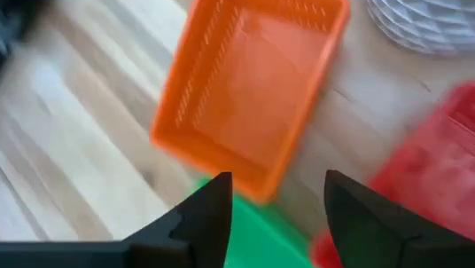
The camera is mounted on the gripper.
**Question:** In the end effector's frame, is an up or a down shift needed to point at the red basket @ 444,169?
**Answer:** down

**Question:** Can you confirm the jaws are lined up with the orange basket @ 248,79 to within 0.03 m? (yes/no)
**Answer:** yes

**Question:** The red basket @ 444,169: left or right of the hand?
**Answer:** right

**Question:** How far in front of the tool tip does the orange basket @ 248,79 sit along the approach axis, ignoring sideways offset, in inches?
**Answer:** 7.7 in

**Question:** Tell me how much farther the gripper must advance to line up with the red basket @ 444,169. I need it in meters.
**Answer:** 0.112 m

